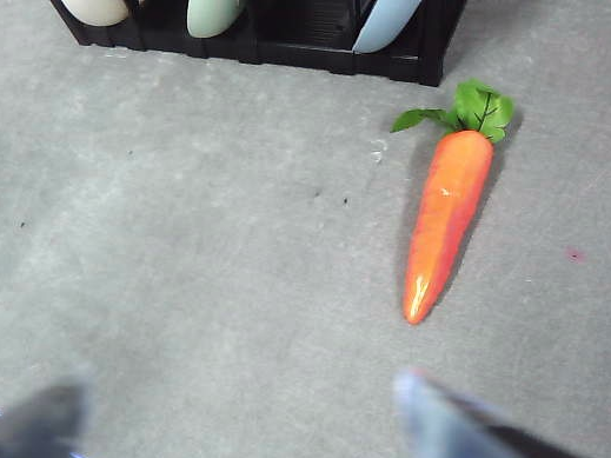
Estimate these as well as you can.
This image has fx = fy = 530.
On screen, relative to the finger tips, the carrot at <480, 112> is higher.
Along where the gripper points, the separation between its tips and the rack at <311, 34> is 417 mm.
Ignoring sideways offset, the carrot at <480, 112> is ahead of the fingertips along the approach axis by 286 mm.
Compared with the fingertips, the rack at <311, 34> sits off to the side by 58 mm right.
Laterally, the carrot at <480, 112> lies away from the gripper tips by 168 mm right.
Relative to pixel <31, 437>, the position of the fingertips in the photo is higher.
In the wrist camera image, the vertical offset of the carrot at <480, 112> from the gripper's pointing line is 47 mm up.
